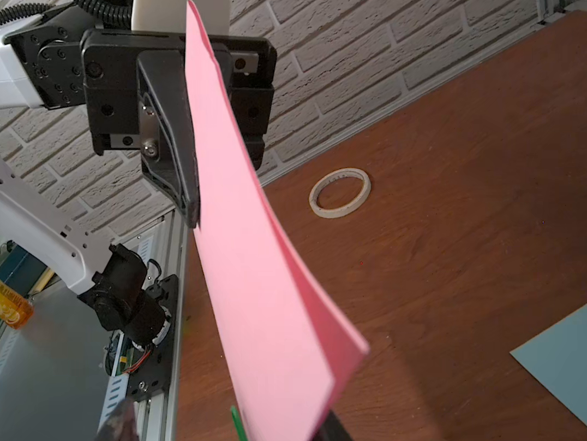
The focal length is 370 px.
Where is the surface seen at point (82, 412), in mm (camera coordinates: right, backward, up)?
(-309, -497, -264)

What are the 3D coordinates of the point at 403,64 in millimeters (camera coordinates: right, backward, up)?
(190, -705, 263)

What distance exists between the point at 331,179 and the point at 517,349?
0.326 m

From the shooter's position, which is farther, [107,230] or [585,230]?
[107,230]

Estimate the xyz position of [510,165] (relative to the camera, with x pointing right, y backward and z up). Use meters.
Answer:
(0.243, -0.479, 0.060)

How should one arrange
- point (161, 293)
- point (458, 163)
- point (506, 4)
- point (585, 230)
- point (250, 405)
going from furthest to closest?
point (506, 4) → point (161, 293) → point (458, 163) → point (585, 230) → point (250, 405)

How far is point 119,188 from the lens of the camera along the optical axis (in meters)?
0.728

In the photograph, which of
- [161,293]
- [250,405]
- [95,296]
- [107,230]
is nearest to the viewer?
[250,405]

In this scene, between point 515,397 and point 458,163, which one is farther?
point 458,163

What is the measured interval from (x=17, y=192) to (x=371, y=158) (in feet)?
1.617

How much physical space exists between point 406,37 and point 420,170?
27.4cm

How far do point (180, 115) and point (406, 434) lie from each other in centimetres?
31.3

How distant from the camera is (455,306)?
1.290 ft

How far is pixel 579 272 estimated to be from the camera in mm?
372

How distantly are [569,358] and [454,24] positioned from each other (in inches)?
21.41

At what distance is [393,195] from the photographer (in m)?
0.528

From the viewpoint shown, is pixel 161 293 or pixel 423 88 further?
pixel 423 88

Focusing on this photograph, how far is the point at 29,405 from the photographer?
0.554 meters

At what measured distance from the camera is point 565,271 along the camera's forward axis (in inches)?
14.82

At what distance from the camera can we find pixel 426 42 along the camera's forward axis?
2.268 ft

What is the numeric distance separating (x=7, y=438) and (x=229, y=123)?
71.7cm

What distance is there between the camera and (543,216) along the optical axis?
421 mm

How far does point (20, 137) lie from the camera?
0.631 m
